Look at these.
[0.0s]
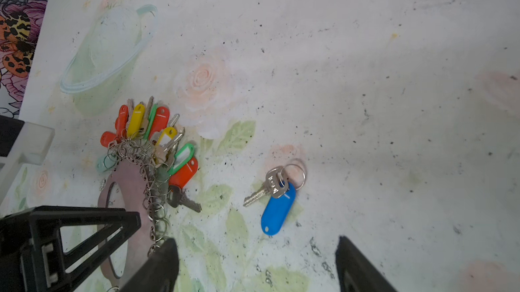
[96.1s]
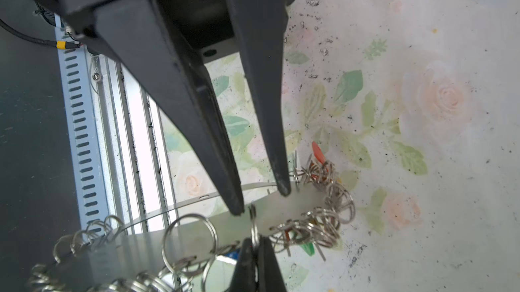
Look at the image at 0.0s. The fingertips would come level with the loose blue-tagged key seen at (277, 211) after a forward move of 8.5 centimeters.
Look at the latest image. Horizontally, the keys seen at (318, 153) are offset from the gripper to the right.
